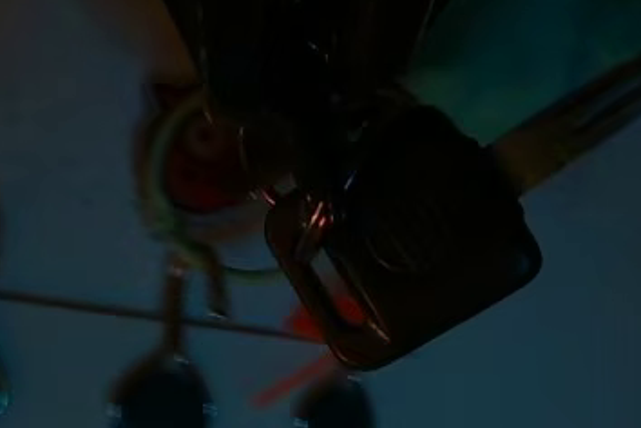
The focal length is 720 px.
the dark key fob near x=422, y=233, width
[centimetres] 3.3 cm
Estimate the distance between the camera and the dark key fob near x=422, y=233. [centimetres] 9.2 cm
